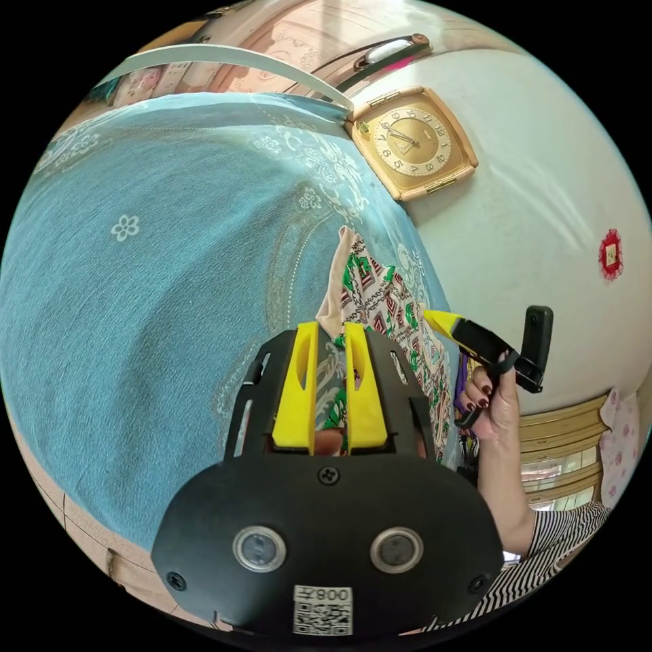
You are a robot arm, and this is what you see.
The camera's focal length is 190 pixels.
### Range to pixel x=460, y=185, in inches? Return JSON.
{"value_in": 19.8}

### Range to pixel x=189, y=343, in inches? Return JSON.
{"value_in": 4.6}

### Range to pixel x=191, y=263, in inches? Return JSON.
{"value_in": 4.8}

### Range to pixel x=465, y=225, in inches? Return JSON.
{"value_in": 23.8}

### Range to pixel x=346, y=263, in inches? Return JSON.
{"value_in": 10.5}

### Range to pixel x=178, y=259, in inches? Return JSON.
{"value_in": 4.5}

